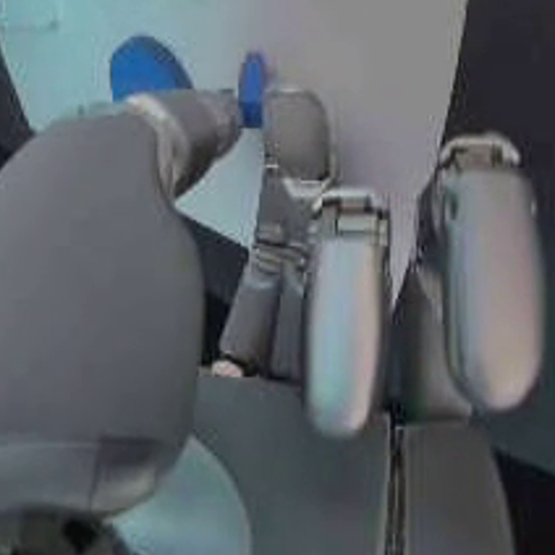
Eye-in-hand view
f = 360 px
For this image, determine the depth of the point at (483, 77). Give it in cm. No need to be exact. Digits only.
10
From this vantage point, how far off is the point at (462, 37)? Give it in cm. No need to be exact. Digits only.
9
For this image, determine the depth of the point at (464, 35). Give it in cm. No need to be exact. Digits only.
9
